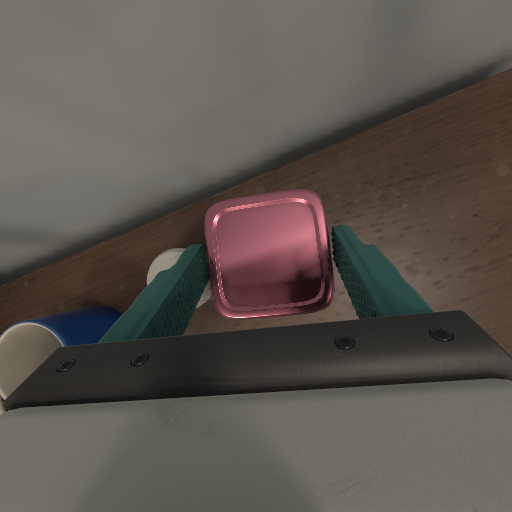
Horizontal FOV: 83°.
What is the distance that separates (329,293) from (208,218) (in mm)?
88

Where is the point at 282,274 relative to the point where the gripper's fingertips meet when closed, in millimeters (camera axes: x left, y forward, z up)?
(-8, -10, -14)

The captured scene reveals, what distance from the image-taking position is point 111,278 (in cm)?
33.9

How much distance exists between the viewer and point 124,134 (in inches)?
7.15

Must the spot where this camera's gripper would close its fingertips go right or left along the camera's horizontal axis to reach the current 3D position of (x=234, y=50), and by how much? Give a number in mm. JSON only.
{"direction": "left", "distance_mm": 19}

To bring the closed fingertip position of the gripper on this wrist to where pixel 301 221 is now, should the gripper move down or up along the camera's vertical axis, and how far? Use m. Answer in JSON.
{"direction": "up", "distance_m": 0.019}

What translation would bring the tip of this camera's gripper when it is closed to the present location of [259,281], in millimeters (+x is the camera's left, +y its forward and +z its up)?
(6, -8, -18)

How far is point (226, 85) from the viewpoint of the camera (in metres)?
0.17

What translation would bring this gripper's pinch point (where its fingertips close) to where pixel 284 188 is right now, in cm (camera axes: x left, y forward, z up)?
(-2.3, 12.4, 7.1)

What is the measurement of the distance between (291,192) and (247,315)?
0.08 m

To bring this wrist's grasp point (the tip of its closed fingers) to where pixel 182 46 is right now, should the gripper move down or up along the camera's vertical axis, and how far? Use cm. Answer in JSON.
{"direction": "up", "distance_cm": 9.6}

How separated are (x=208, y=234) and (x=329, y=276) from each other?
7.9 cm

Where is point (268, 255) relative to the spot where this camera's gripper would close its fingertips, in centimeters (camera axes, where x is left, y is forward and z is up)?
(0.0, -0.9, -0.2)

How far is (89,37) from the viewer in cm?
11.5

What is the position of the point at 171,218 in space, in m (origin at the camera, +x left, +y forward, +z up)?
(0.097, 0.328, 0.043)

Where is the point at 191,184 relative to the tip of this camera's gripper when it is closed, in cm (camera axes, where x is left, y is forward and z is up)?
(7.6, 11.7, 7.3)

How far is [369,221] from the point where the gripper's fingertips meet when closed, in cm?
16.0

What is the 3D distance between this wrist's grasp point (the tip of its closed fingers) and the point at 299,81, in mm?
119

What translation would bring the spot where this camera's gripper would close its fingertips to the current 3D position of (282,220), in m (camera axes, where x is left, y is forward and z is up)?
(-0.008, -0.010, 0.019)

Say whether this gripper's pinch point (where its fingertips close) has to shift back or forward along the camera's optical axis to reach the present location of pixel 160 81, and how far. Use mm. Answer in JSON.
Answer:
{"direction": "back", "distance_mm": 35}
